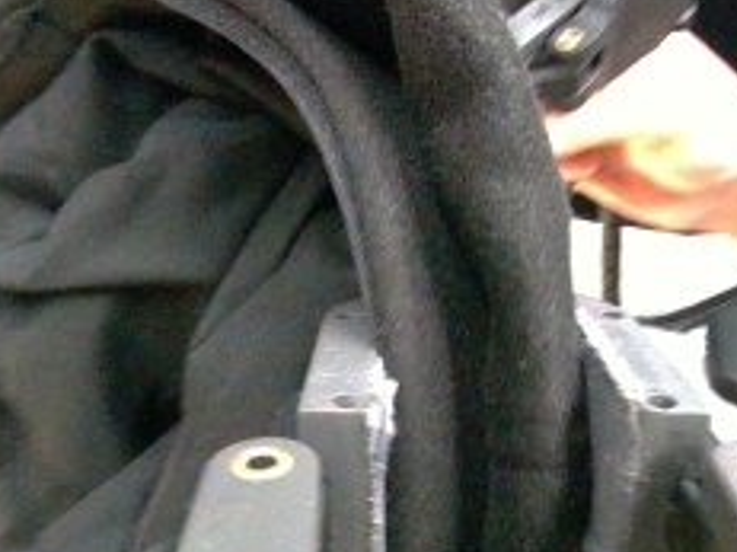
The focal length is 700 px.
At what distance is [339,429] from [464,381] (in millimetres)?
21

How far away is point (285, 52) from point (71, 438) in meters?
0.117

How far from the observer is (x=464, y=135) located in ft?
0.286

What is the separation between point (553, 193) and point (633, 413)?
0.096 feet

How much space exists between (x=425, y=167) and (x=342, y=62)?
19 millimetres

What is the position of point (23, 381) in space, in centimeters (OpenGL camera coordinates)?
(-8.2, -2.5, -17.0)

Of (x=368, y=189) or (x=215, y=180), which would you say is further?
(x=215, y=180)

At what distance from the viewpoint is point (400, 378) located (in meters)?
0.087

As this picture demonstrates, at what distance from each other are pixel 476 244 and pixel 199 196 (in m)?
0.095

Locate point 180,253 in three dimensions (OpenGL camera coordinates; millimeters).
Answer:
(-43, 5, -164)

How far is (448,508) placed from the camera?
0.087 metres

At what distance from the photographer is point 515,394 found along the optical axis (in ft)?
0.285

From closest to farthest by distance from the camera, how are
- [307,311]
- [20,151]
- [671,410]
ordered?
1. [671,410]
2. [307,311]
3. [20,151]

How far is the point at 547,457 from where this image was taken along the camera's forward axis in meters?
0.086

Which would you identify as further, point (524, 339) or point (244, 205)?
point (244, 205)

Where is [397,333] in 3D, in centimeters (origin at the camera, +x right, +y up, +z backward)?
(0.4, -0.7, -8.7)

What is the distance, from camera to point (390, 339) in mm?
88

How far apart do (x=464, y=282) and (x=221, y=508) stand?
44mm

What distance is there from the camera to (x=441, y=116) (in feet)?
0.289

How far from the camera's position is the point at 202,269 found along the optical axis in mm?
164

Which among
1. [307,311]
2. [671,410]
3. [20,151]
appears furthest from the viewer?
[20,151]

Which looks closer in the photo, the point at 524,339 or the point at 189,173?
the point at 524,339

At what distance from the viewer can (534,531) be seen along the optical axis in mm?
87
